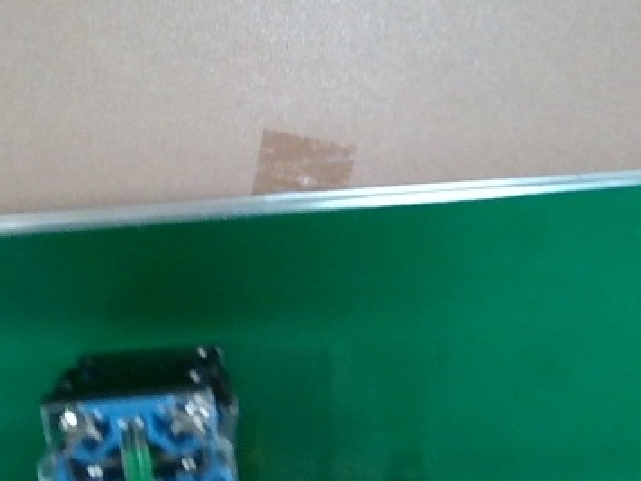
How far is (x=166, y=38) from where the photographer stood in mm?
209

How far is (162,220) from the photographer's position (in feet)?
0.49

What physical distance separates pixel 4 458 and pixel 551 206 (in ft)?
0.45

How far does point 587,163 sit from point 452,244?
93 millimetres

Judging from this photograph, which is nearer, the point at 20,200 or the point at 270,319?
the point at 270,319

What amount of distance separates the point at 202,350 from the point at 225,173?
0.08 meters

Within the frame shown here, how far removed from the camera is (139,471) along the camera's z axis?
12.2 cm

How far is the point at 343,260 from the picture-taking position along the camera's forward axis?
0.15 metres

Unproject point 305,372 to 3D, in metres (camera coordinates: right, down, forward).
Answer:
(-0.004, 0.030, 0.157)

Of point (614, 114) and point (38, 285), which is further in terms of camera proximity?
point (614, 114)

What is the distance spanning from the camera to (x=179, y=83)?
0.21m

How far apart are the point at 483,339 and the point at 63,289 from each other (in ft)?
0.31

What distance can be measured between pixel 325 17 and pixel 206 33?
0.117 ft

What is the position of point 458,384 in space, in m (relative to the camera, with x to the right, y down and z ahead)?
(0.032, 0.033, 0.160)

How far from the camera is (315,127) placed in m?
0.22

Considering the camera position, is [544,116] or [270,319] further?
[544,116]

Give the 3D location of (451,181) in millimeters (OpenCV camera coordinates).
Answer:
(41, -18, 223)

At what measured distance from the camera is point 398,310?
0.513 ft

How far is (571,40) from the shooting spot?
219 mm

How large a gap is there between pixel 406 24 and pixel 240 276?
0.10 meters

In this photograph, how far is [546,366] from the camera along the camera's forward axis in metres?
0.16
